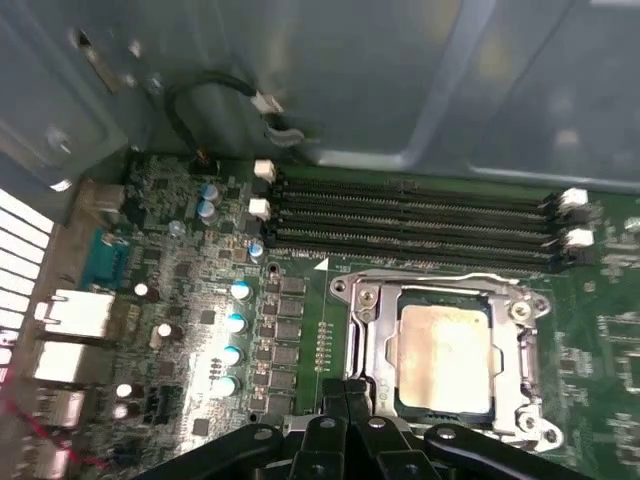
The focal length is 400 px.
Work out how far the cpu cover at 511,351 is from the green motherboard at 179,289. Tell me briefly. Looks like 151 mm.
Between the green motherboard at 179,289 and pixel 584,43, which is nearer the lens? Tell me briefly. Pixel 584,43 is closer to the camera.
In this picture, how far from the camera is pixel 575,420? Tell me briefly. About 169 mm.
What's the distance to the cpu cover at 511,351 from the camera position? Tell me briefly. 171 mm from the camera.
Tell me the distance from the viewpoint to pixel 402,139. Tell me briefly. It's roughly 187 mm from the lens.
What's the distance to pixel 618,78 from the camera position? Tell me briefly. Depth: 136 mm.
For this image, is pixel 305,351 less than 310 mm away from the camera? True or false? True
